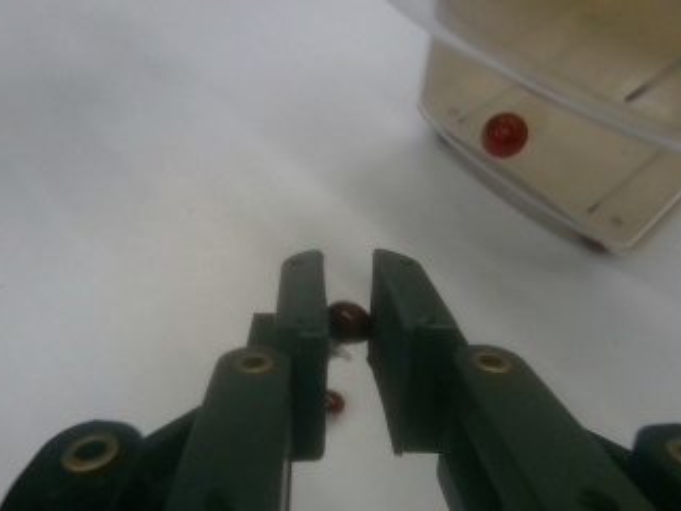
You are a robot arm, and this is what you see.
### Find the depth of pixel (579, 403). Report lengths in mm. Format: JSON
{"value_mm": 186}

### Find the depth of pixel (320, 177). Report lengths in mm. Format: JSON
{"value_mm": 248}

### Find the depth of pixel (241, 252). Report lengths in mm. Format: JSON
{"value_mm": 221}

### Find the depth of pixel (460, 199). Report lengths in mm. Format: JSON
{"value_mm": 241}

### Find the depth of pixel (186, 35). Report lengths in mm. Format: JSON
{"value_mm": 321}

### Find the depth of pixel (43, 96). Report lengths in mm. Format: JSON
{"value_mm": 285}

